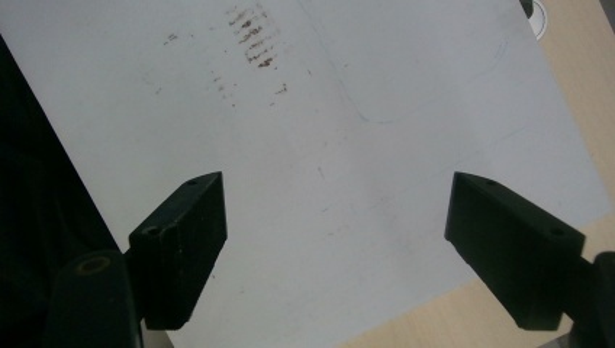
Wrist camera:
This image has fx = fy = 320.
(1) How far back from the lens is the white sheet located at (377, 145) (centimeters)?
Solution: 33.8
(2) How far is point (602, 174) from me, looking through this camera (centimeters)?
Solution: 35.6
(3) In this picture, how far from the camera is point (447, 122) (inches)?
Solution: 13.2
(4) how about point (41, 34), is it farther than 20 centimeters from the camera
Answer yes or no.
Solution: Yes.
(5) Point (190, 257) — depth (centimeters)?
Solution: 7.9
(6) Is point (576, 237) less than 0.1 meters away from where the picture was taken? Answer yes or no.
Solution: Yes.
